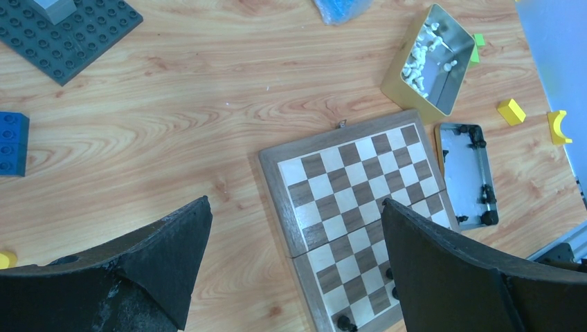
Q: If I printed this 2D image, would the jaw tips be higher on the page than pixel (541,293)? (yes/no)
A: Yes.
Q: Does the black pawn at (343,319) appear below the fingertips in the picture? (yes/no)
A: Yes.
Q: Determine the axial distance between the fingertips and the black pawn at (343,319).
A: Still 1.0 cm.
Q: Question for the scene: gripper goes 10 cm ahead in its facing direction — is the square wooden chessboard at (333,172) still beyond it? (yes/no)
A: Yes
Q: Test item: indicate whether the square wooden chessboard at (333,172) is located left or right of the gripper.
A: Right, no doubt.
